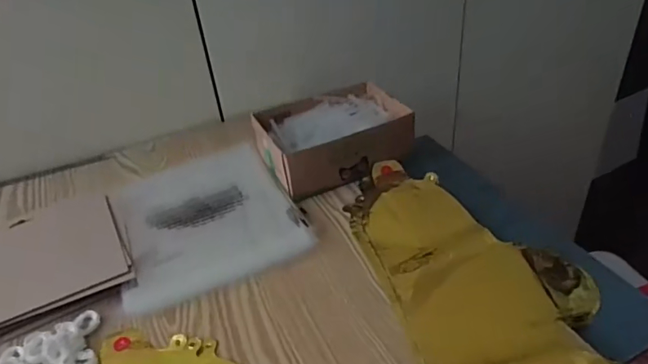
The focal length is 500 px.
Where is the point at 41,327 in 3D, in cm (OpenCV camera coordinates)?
(-28.2, 14.5, 49.8)

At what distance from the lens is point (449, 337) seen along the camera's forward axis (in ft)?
1.441

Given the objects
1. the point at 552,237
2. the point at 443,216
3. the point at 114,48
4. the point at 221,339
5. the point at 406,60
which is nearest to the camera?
the point at 221,339

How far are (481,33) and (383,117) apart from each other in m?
0.179

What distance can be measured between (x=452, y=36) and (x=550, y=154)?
0.217 meters

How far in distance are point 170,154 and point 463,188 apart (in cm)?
43.7

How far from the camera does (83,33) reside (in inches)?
35.44

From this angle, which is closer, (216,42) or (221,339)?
(221,339)

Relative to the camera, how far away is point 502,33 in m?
0.666

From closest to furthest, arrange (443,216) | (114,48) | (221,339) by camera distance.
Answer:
(221,339) → (443,216) → (114,48)

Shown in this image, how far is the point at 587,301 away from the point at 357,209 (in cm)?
26.2

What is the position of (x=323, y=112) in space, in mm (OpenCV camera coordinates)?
(-1, -98, 702)

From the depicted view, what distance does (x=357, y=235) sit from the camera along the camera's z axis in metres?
0.569

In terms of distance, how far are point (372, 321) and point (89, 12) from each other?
0.761m

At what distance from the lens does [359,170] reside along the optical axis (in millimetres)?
640

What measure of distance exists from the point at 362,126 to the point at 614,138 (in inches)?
71.80

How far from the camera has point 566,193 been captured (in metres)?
0.631

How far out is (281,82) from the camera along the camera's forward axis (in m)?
0.818

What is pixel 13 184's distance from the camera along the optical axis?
0.720 metres

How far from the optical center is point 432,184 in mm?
613

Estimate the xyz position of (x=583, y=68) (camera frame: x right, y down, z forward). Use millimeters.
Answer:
(318, -138, 610)

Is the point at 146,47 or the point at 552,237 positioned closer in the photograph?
the point at 552,237
